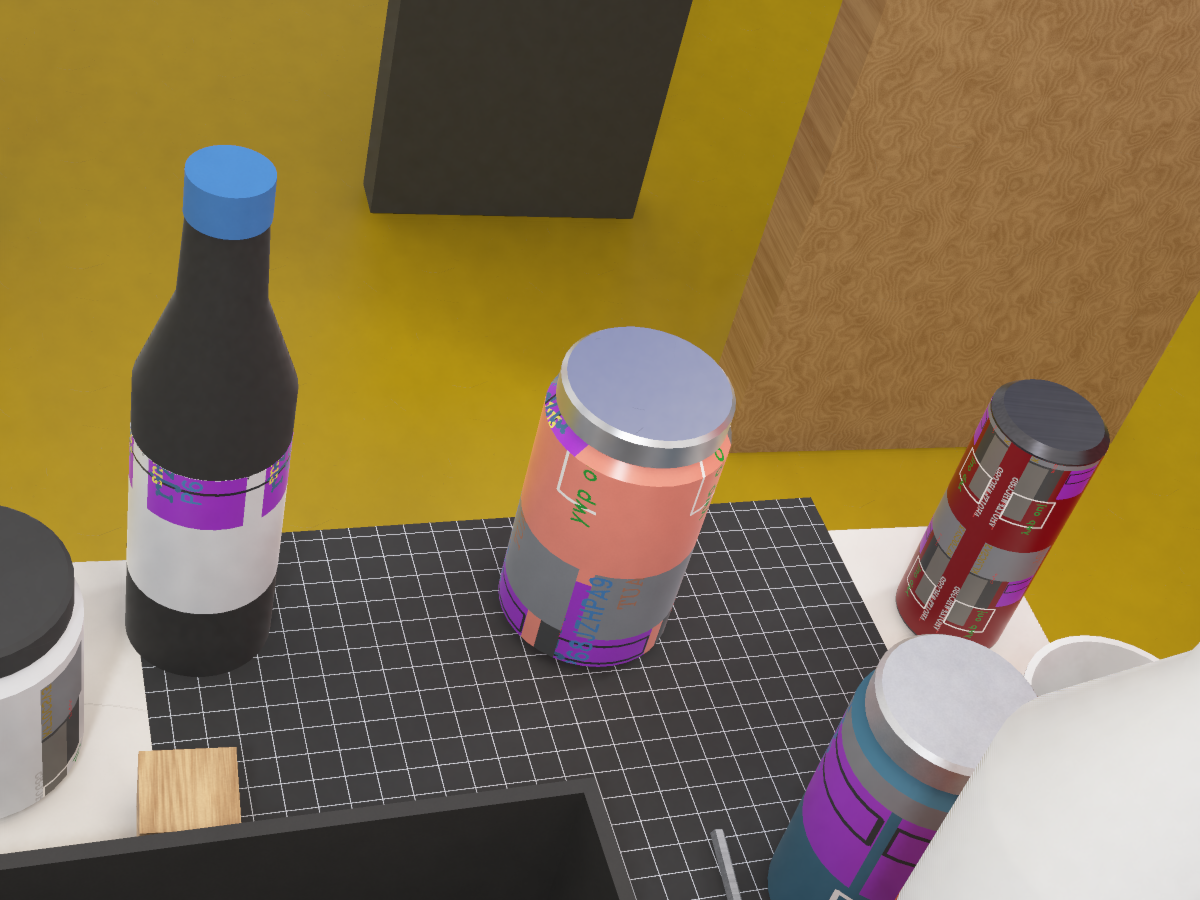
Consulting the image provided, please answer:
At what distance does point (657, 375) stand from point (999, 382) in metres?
1.61

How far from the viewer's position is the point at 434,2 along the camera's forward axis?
85.19 inches

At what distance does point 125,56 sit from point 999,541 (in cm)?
211.1

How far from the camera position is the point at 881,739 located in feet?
1.89

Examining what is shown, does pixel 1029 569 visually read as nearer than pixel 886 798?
No

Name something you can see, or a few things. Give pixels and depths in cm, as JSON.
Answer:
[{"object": "can", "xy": [1002, 511], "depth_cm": 72.2}, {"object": "jar", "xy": [615, 494], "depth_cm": 65.7}]

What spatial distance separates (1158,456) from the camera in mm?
2359

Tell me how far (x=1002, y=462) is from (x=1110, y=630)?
146.5 centimetres

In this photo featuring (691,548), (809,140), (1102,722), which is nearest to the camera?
(1102,722)

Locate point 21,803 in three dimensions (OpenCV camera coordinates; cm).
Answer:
(-21.4, 13.1, 61.8)

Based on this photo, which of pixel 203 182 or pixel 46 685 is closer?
pixel 203 182

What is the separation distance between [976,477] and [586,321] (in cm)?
160.3

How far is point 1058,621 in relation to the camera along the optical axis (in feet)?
6.81

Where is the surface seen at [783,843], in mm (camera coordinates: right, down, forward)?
(72, 154, 655)

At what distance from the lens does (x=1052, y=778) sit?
0.41 metres

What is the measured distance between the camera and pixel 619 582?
0.69m

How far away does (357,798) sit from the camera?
0.66m

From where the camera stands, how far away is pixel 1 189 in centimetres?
224.8
